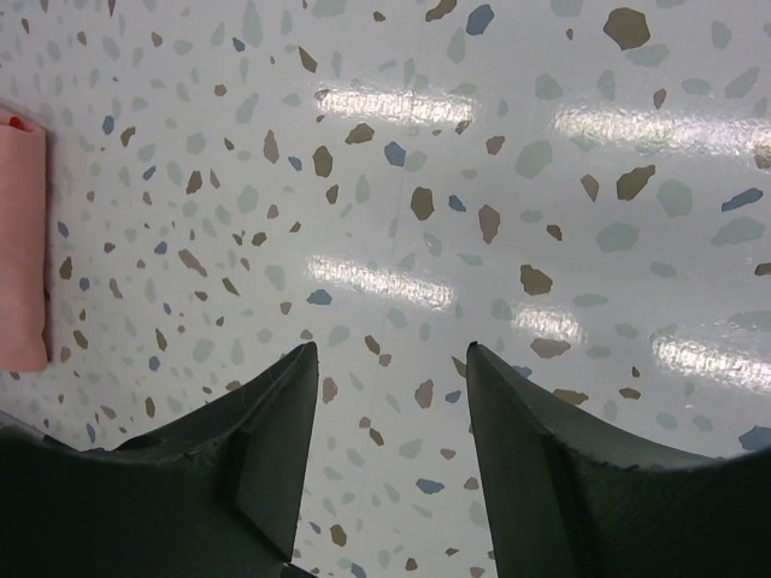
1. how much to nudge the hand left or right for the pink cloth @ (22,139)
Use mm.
left 293
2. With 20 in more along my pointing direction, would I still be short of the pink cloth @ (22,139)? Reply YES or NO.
NO
